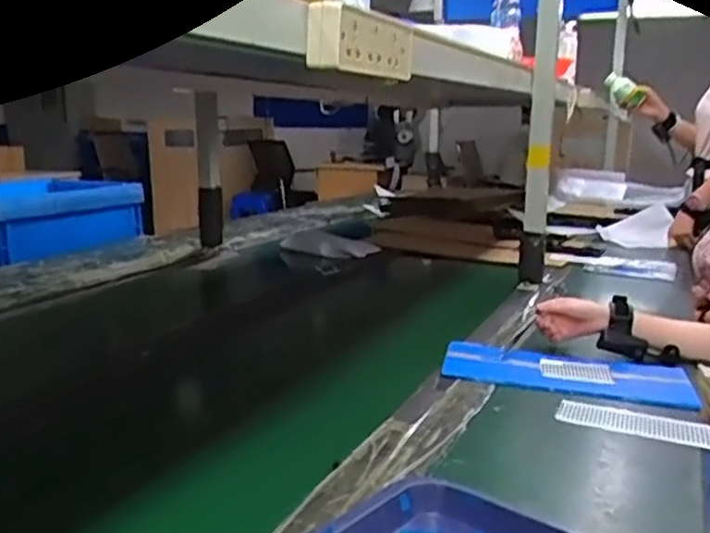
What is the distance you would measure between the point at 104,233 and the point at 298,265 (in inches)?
32.20

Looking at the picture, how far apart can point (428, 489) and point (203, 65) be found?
1.755 meters

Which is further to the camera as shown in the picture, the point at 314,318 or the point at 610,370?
the point at 314,318

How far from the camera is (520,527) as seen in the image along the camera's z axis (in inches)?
23.62

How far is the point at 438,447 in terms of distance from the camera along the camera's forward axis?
0.765 meters

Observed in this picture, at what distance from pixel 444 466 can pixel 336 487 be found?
118 millimetres

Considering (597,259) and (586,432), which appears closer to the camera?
(586,432)

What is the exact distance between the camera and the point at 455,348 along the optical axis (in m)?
1.070

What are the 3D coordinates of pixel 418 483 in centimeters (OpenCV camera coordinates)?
(5.7, 19.6, 64.1)

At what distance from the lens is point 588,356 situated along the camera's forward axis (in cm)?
109.4

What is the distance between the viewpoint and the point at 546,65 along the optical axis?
143.3 cm

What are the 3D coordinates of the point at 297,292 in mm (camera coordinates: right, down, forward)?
(-165, 76, 2029)

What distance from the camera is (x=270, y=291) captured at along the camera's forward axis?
200.2cm

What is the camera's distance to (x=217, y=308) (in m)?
1.941

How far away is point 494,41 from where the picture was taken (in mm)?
1368

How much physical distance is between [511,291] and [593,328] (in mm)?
481

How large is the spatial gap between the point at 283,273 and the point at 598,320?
1.098 metres

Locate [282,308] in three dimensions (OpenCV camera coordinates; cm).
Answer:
(-20.6, 12.0, 201.6)

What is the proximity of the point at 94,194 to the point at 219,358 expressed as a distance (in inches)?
35.24

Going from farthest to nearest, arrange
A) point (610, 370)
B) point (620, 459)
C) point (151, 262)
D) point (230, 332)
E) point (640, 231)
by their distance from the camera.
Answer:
point (640, 231) → point (230, 332) → point (151, 262) → point (610, 370) → point (620, 459)

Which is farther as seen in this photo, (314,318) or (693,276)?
(314,318)

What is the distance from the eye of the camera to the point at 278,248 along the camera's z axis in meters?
1.994

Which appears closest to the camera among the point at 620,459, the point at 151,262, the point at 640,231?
the point at 620,459
